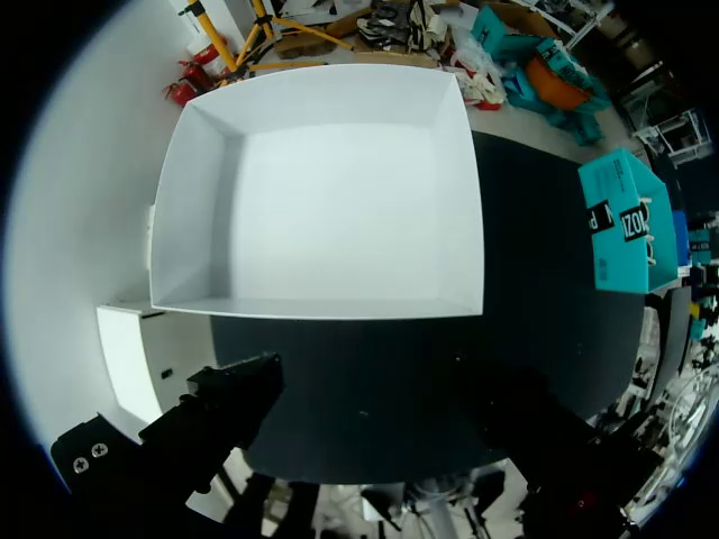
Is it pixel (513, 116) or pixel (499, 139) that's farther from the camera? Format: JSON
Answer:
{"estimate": "pixel (513, 116)"}
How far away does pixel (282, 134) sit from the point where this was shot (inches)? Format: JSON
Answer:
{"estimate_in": 13.3}
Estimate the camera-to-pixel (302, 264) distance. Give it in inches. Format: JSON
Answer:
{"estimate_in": 13.5}
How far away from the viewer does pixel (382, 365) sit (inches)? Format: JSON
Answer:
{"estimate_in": 13.6}
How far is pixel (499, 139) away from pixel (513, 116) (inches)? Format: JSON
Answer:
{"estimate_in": 50.6}
